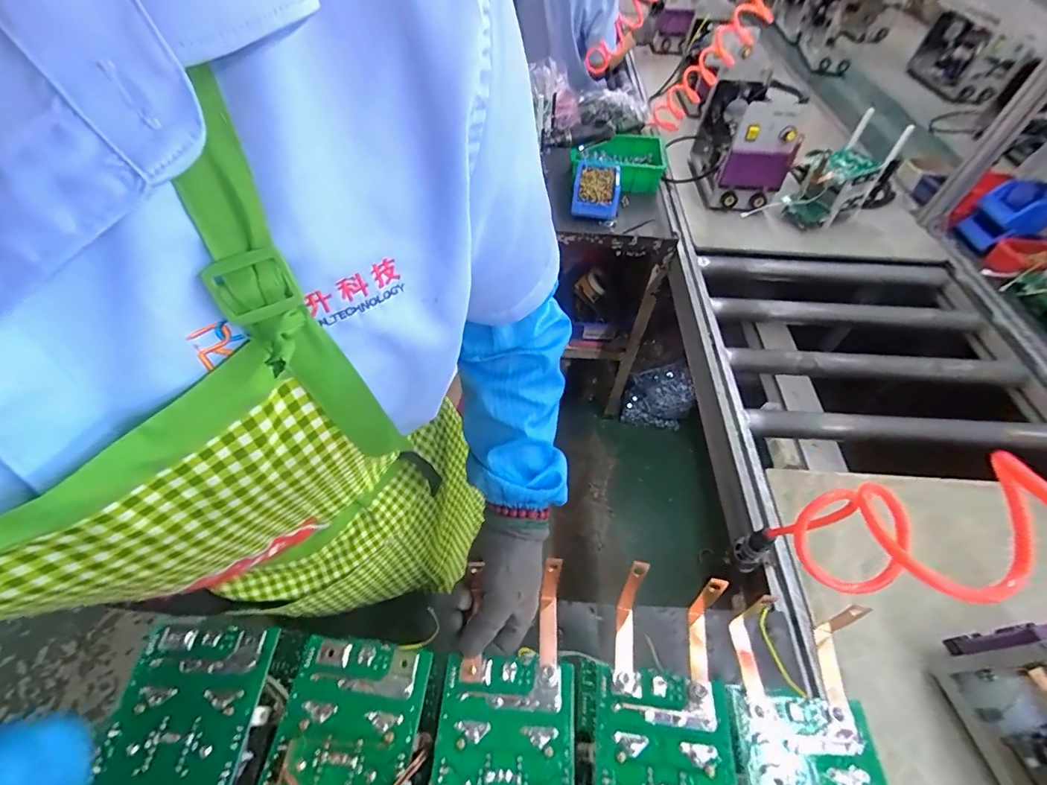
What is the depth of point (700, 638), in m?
0.408
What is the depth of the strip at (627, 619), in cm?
41.6
